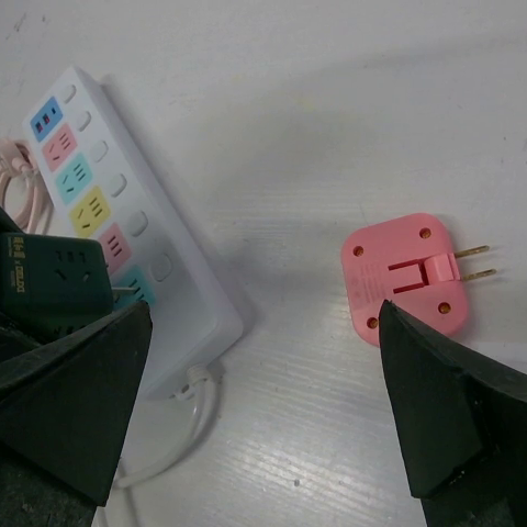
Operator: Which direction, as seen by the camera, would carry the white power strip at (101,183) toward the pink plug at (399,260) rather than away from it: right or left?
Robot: Right
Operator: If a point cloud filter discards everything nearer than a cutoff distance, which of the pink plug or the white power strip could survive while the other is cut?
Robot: The white power strip
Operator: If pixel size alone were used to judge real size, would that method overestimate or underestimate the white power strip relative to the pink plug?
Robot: Underestimate
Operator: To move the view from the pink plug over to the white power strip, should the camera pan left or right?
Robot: Left
